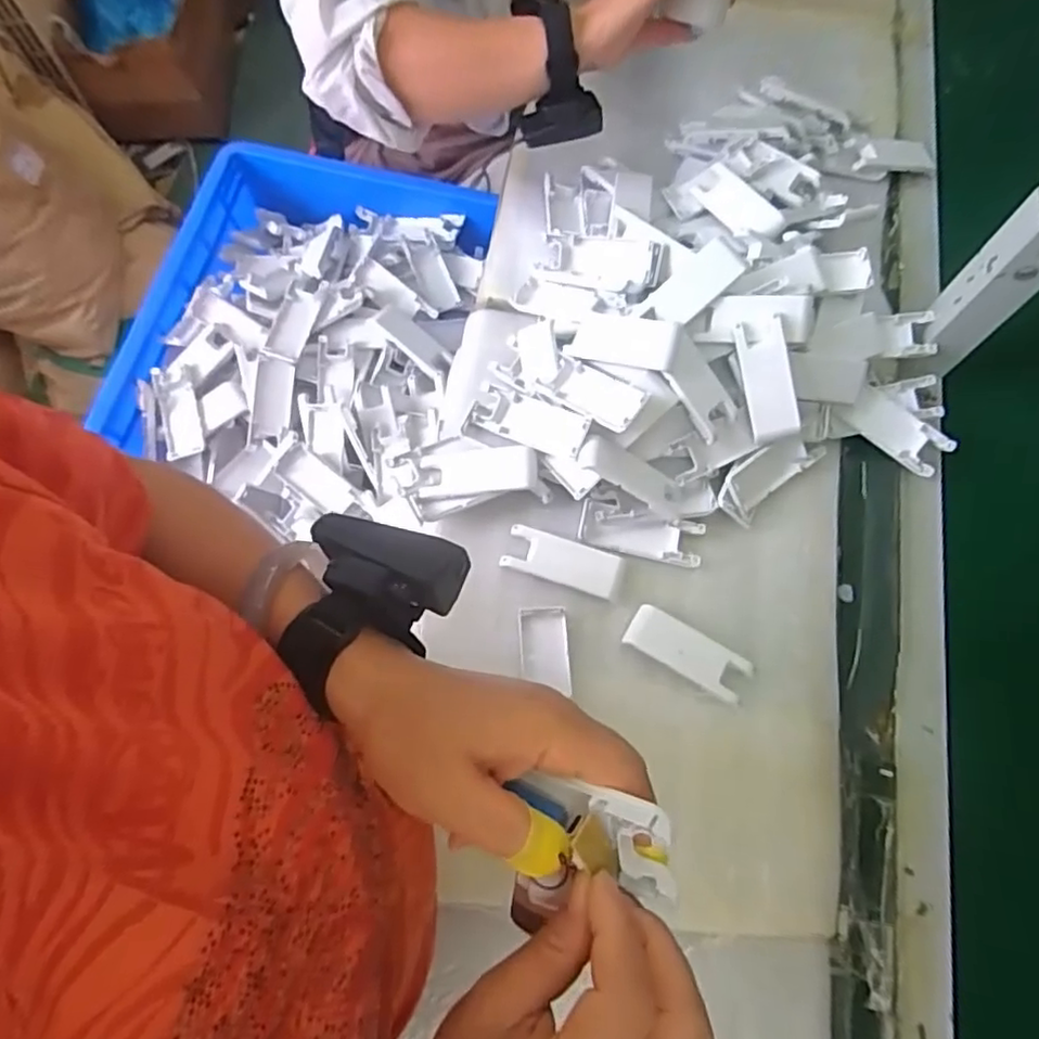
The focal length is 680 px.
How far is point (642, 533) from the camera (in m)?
0.578
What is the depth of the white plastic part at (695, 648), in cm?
55.9
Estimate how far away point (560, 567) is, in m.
0.567
